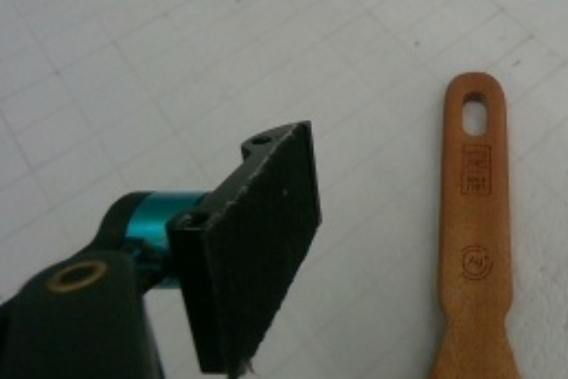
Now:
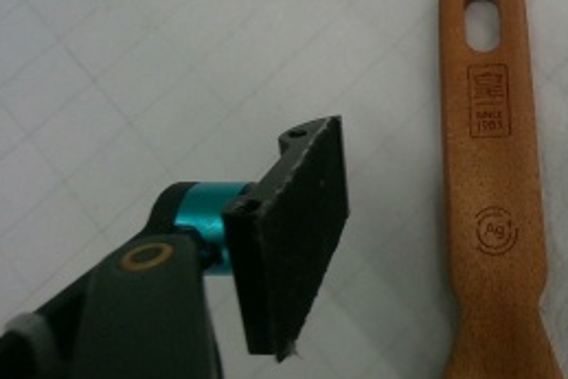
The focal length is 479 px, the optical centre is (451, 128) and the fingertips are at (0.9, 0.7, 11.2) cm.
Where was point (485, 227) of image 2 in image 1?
[468, 259]
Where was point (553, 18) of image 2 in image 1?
[525, 118]
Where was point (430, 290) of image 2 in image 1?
[421, 309]
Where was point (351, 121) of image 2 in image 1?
[371, 178]
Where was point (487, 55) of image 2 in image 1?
[477, 138]
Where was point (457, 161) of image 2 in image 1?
[450, 209]
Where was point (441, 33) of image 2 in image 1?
[445, 121]
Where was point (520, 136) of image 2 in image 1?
[498, 196]
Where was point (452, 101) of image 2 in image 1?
[449, 168]
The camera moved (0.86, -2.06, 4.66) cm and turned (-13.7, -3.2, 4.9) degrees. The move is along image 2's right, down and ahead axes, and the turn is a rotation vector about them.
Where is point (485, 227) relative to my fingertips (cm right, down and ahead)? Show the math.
Same point in image 1: (468, 259)
Lens distortion: small
Without the rotation = (468, 259) rotated by (13.7, 3.2, -4.9) degrees = (500, 139)
Shift in y = 139 - 227 = -88 px
Pixels from centre = 139 - 128 = 11 px
Depth = (focal length * move down - pixels from centre * move ahead) / shift = (479 * (-2.06) - 11 * 4.66) / (-88) = (-986.74 - 51.26) / (-88) = -1038 / (-88) = 11.8 cm
Right of the camera = (x - centre x) * depth / focal length = (485 - 451) * 11.8 / 479 = 0.8 cm
Down from the camera = (y - centre y) * depth / focal length = (227 - 128) * 11.8 / 479 = 2.4 cm
From the fingertips = (right, down, depth) - fingertips = (0.8, 2.4, 11.8) - (0.9, 0.7, 11.2) = (-0.1, 1.7, 0.6) cm
Between the fingers? no
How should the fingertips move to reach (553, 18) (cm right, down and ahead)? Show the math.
Same point in image 1: (525, 118)
Lens distortion: small
Without the rotation = (525, 118) rotated by (13.7, 3.2, -4.9) degrees = (550, -8)
Shift in y = -8 - 18 = -26 px
Pixels from centre = -8 - 128 = -136 px
Depth = (focal length * move down - pixels from centre * move ahead) / shift = (479 * (-2.06) - (-136) * 4.66) / (-26) = (-986.74 - (-633.76)) / (-26) = -352.98 / (-26) = 13.6 cm
Right of the camera = (x - centre x) * depth / focal length = (553 - 451) * 13.6 / 479 = 2.9 cm
Down from the camera = (y - centre y) * depth / focal length = (18 - 128) * 13.6 / 479 = -3.1 cm
From the fingertips = (right, down, depth) - fingertips = (2.9, -3.1, 13.6) - (0.9, 0.7, 11.2) = (2.0, -3.8, 2.4) cm
Between the fingers? no
